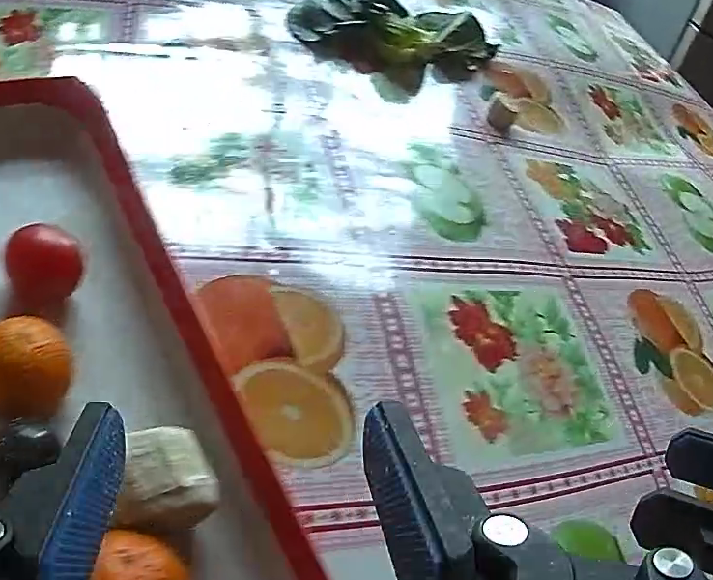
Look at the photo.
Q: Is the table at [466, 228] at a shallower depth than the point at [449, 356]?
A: Nope
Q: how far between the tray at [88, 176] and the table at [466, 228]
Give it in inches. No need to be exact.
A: About 8 inches
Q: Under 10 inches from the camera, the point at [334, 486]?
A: Yep
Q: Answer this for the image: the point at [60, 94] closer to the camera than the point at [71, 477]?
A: Nope
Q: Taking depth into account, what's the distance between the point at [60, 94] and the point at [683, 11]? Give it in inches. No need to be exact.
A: About 65 inches
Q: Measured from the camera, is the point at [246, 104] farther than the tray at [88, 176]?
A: Yep
